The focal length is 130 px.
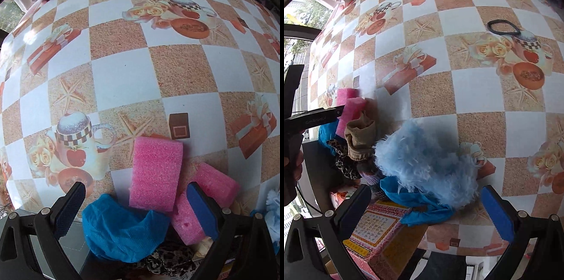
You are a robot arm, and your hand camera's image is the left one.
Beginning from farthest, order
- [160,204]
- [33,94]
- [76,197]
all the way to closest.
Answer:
[33,94], [160,204], [76,197]

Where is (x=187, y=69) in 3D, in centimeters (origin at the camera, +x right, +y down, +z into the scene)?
(5.0, -7.5, 11.9)

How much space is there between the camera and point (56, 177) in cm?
13.9

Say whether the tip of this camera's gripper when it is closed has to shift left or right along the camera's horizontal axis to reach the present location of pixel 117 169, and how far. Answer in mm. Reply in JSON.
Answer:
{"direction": "left", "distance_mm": 19}

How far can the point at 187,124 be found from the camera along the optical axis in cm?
12.4

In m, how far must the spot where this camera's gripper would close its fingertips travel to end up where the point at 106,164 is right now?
0.034

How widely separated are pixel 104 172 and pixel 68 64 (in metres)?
0.137

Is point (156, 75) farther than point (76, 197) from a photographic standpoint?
Yes

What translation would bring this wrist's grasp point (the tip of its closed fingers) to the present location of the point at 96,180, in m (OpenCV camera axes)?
(-0.044, 0.002, 0.006)

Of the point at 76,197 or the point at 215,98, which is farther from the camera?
the point at 215,98

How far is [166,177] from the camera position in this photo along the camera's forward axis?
10.9 cm

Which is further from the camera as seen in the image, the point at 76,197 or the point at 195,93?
the point at 195,93

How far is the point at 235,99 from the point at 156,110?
96mm

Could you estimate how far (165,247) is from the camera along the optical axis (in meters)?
0.095

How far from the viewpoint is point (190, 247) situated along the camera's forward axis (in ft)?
0.326

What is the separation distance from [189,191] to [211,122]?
73 mm

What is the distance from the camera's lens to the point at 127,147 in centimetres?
13.0

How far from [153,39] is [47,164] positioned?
0.652ft

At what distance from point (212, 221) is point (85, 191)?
0.105m

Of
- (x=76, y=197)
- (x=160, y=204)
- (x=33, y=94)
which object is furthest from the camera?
(x=33, y=94)

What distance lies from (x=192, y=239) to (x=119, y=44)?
213 millimetres

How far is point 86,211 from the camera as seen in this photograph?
0.104m

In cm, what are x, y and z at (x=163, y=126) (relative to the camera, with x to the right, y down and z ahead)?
(2.2, -1.3, 12.6)

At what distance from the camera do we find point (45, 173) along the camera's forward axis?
0.459 feet

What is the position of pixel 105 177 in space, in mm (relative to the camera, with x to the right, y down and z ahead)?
(-37, 40, 134)

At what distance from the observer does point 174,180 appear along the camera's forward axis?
0.356ft

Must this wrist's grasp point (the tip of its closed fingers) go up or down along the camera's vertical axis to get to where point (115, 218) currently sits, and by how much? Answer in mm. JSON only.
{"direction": "down", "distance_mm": 26}
